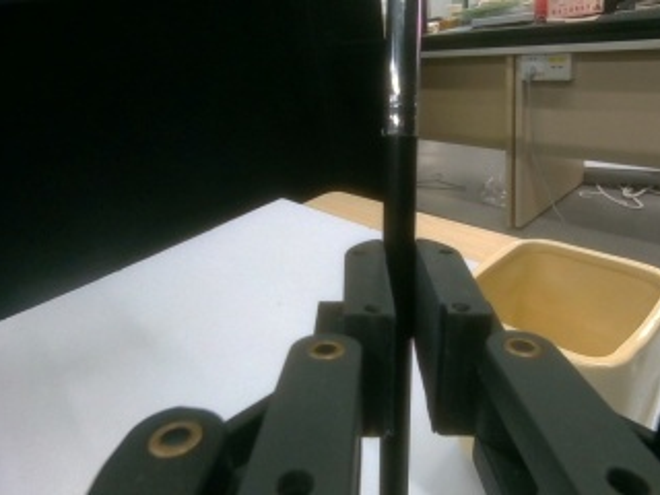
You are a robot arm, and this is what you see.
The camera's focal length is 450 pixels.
thin black pen-like stick position in the image	399,194
the point at 81,54 distance from lens (cm)	96.1
depth reading for the point at 331,380 (cm)	6.2
the cream square cup at pixel 582,310 / the point at 394,79 distance (cm)	20.2
